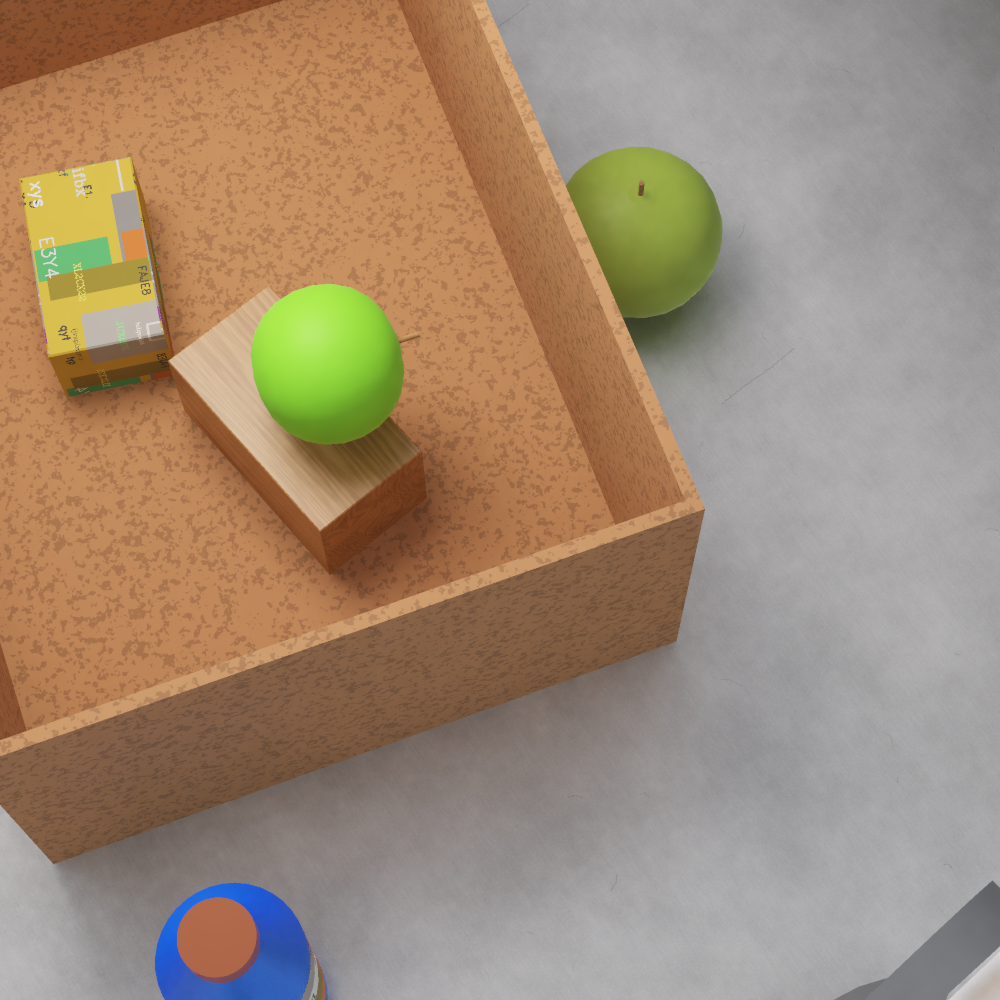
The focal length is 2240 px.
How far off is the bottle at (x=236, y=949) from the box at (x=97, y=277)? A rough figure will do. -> 14 inches
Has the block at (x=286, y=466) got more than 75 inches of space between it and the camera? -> no
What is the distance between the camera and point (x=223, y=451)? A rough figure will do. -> 42 inches
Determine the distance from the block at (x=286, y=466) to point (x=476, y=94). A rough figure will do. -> 8 inches
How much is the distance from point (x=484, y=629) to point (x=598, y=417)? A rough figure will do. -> 5 inches
